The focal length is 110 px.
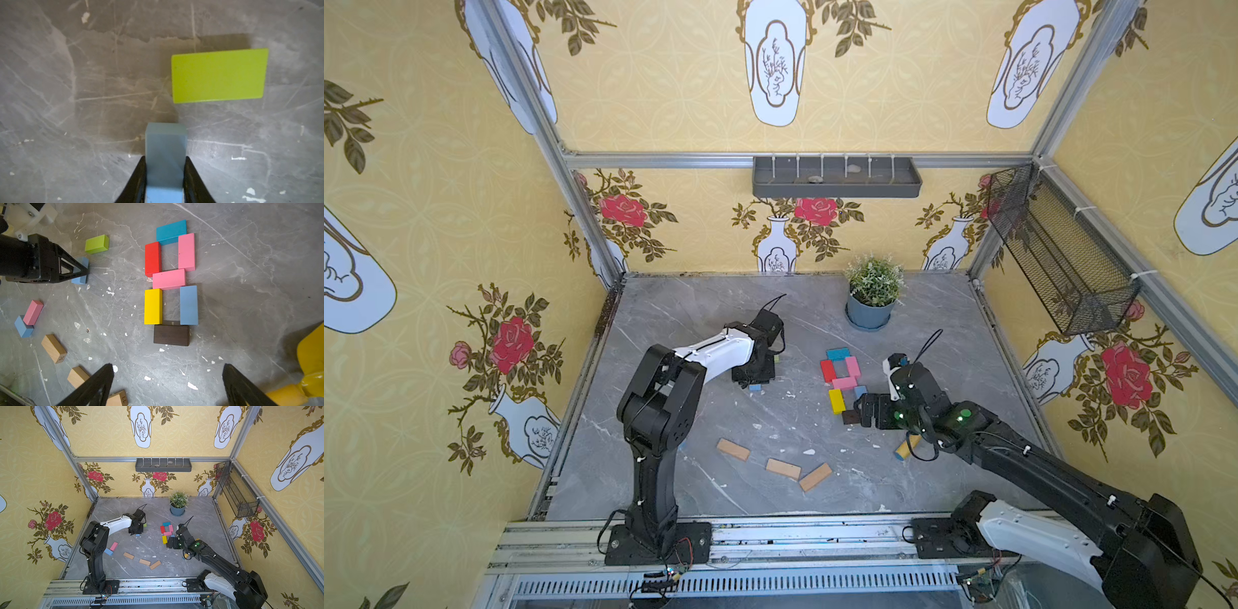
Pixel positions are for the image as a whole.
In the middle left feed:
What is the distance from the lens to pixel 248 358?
6.45 inches

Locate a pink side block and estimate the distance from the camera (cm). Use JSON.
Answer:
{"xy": [186, 252], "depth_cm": 20.1}

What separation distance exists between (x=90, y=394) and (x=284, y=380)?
8.69 inches

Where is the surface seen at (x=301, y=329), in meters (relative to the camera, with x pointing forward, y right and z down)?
(0.152, 0.181, 0.031)

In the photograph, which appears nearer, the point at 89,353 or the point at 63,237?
the point at 89,353

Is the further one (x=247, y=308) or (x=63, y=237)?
(x=63, y=237)

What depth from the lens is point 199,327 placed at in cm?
19.0

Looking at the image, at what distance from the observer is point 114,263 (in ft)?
0.87

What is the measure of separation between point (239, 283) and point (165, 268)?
13.1 cm

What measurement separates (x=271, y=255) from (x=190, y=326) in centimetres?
15.9

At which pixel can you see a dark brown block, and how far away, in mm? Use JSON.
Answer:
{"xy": [171, 335], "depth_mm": 187}

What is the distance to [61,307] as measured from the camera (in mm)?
295

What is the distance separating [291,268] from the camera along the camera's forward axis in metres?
0.17

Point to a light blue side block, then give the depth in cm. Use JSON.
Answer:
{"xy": [189, 305], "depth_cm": 18.5}

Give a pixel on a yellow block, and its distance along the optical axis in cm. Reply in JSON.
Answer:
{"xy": [153, 307], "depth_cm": 20.4}

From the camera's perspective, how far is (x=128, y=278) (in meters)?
0.25

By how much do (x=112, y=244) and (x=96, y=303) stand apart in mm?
137

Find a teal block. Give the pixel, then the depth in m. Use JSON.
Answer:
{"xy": [171, 230], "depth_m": 0.216}

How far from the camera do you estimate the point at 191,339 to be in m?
0.19

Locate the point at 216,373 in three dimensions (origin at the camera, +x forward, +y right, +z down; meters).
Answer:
(0.173, 0.078, 0.096)

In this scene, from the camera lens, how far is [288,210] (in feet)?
0.58

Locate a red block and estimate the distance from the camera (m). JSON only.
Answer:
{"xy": [152, 259], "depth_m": 0.219}

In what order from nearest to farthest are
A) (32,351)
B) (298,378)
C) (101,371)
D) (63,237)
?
(101,371) → (298,378) → (32,351) → (63,237)
